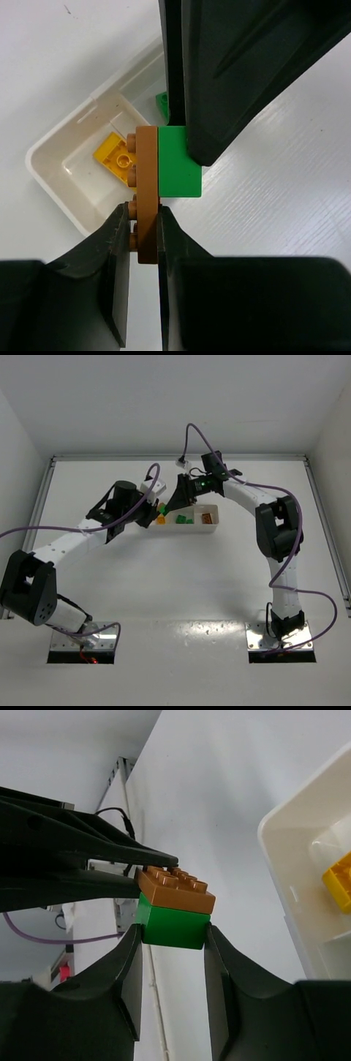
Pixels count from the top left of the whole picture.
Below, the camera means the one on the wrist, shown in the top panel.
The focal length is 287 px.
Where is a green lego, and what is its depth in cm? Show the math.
Pixel: (179, 162)
Edge pixels: (179, 125), (180, 197)
Span in the image = √((180 − 179)² + (197 − 125)²) = 72 px
Real span ≈ 3.1 cm
Distance from the camera = focal length × real span / span in the image = 287 × 3.1 / 72 = 12.4 cm
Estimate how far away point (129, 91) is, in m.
0.28
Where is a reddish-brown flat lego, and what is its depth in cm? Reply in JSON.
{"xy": [145, 194], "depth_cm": 12.5}
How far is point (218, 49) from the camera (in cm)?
10.0
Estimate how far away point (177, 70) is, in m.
0.14
